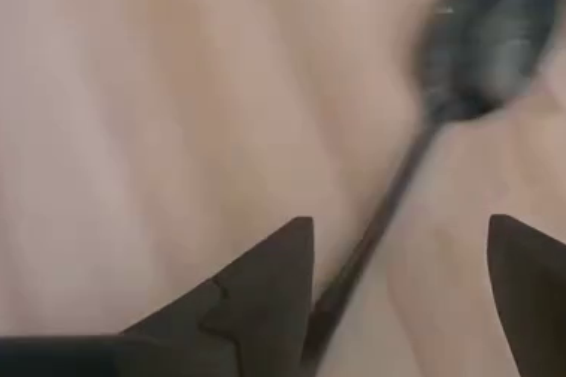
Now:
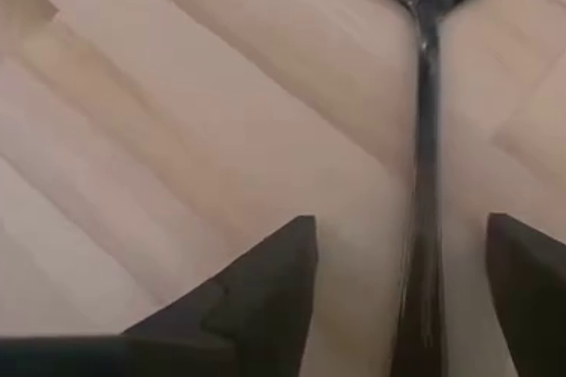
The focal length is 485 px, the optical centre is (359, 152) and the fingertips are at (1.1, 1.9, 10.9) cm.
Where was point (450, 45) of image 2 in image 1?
[443, 145]
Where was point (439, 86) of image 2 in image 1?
[422, 167]
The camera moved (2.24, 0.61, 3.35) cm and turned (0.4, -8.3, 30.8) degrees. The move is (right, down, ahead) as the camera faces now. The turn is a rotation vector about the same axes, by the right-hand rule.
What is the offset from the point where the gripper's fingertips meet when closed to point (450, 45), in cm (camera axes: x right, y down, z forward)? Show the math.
In image 1: (443, 145)
Lens distortion: small
Corrected for the turn = (443, 145) rotated by (-0.4, 8.3, -30.8) degrees = (499, 86)
Shift in x = 499 - 450 = 49 px
Pixels from centre = 499 - 359 = 140 px
Depth = (focal length · move right - pixels from centre · move ahead) / shift = (485 · 2.24 - 140 · 3.35) / 49 = (1086.4 - 469) / 49 = 617.4 / 49 = 12.6 cm
Right of the camera = (x - centre x) · depth / focal length = (450 - 359) · 12.6 / 485 = 2.4 cm
Down from the camera = (y - centre y) · depth / focal length = (45 - 152) · 12.6 / 485 = -2.8 cm
From the fingertips = (right, down, depth) - fingertips = (2.4, -2.8, 12.6) - (1.1, 1.9, 10.9) = (1.3, -4.7, 1.7) cm
Between the fingers? no
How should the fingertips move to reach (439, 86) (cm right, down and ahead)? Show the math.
In image 1: (422, 167)
Lens distortion: small
Corrected for the turn = (422, 167) rotated by (-0.4, 8.3, -30.8) degrees = (492, 116)
Shift in x = 492 - 439 = 53 px
Pixels from centre = 492 - 359 = 133 px
Depth = (focal length · move right - pixels from centre · move ahead) / shift = (485 · 2.24 - 133 · 3.35) / 53 = (1086.4 - 445.55) / 53 = 640.85 / 53 = 12.1 cm
Right of the camera = (x - centre x) · depth / focal length = (439 - 359) · 12.1 / 485 = 2.0 cm
Down from the camera = (y - centre y) · depth / focal length = (86 - 152) · 12.1 / 485 = -1.6 cm
From the fingertips = (right, down, depth) - fingertips = (2.0, -1.6, 12.1) - (1.1, 1.9, 10.9) = (0.9, -3.5, 1.2) cm
Between the fingers? no
